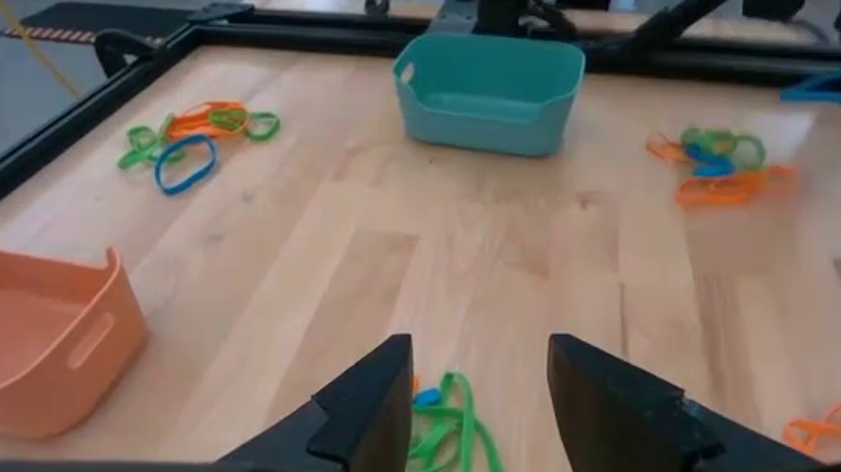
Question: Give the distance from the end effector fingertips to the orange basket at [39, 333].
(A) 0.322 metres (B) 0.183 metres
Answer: A

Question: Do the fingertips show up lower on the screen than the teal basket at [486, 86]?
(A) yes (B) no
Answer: A

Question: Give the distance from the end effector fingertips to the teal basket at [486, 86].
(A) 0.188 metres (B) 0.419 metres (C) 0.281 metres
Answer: B

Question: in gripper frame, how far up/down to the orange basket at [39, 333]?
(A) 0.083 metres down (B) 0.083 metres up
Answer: A

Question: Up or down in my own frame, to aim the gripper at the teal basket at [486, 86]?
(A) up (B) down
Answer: A

